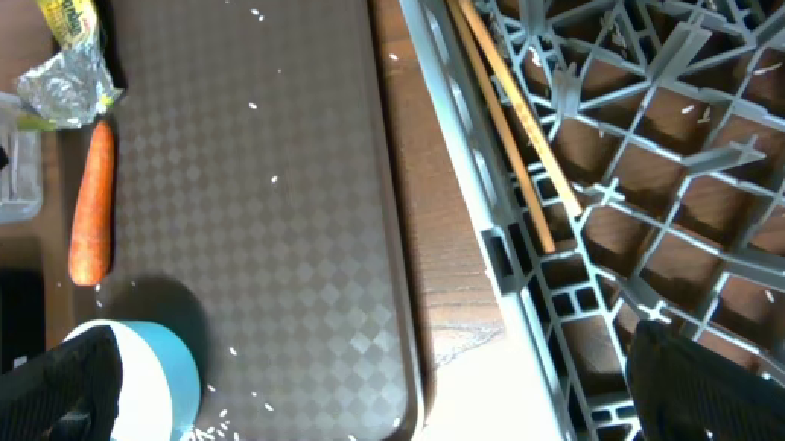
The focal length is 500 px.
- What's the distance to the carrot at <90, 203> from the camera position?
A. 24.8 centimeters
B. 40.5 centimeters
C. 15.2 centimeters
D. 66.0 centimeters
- B.
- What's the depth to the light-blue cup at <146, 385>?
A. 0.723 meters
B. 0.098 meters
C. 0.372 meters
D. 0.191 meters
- C.
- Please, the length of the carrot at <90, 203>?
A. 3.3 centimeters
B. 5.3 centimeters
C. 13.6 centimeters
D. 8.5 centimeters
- C.
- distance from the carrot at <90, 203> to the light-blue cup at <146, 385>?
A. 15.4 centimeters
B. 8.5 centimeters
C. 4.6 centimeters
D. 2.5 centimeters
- A.
